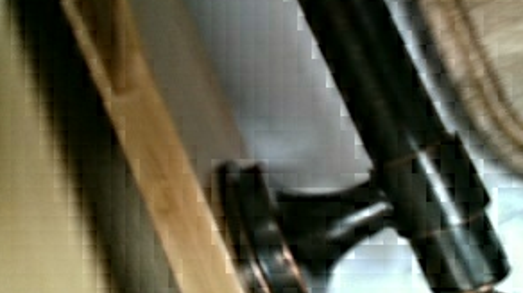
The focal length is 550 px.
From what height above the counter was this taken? 22.9cm
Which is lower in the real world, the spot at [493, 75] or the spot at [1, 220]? the spot at [493, 75]
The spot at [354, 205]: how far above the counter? 9.2cm
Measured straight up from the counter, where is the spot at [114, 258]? 12.6cm
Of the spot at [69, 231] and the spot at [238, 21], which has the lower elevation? the spot at [238, 21]
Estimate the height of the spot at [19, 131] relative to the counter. 13.2cm
